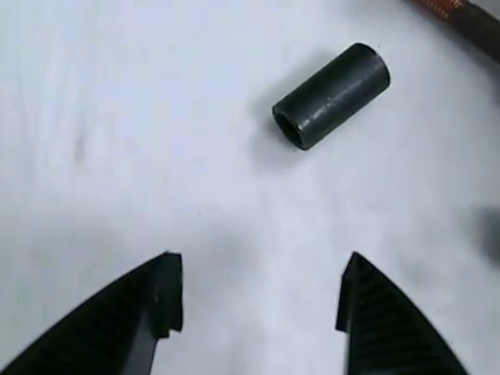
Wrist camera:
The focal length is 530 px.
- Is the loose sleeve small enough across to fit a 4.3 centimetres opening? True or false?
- true
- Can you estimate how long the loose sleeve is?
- I'd put the loose sleeve at 3.8 centimetres.
